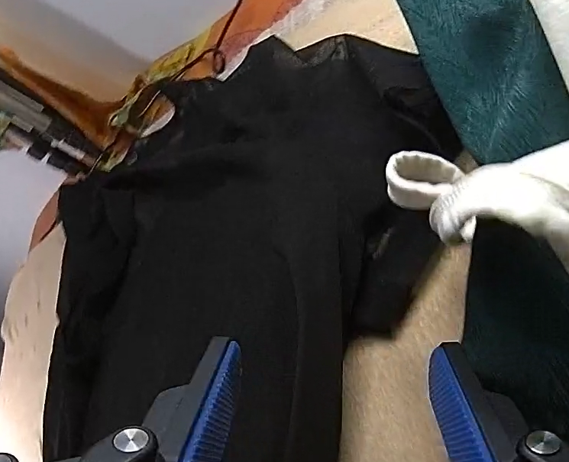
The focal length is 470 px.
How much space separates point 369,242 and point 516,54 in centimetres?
8.5

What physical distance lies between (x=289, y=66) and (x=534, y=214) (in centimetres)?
18.7

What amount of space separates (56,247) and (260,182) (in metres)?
0.355

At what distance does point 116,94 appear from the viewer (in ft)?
1.402

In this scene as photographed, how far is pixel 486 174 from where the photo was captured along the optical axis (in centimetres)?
8.4

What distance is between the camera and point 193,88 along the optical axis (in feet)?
0.976

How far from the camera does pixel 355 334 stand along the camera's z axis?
170 millimetres

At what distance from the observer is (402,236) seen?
16.1 centimetres

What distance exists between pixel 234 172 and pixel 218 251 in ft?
0.133

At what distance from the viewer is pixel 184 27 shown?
15.08 inches

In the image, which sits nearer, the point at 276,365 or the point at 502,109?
the point at 502,109

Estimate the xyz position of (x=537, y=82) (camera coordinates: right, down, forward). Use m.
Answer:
(0.059, -0.036, 0.096)

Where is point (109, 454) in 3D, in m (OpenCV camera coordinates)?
(-0.032, 0.039, 0.073)

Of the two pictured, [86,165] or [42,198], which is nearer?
[86,165]

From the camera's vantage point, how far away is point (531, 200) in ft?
0.232

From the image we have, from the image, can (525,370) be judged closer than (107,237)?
Yes

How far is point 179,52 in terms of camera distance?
0.396 m

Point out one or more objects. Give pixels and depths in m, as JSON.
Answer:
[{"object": "black garment", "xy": [234, 224], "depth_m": 0.223}, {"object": "green cloth", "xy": [535, 297], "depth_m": 0.090}]
